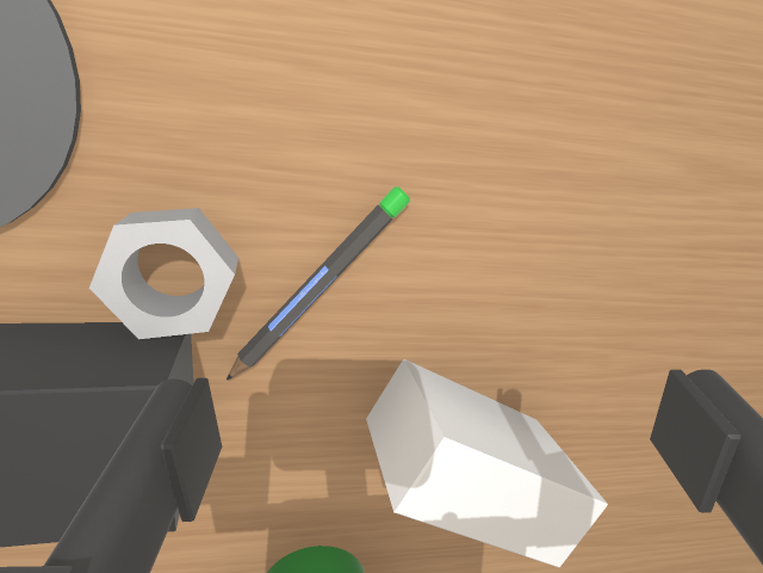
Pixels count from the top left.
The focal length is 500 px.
[INFO] left or right from the gripper to the nut: left
[INFO] forward fingertip travel left to the box near (478, 468): 5 cm
[INFO] axial distance tip to the pencil: 9 cm
[INFO] the box near (478, 468) lateral offset from the gripper axis: right by 2 cm
[INFO] the box near (70, 414) ahead of fingertips along the tool axis: 3 cm
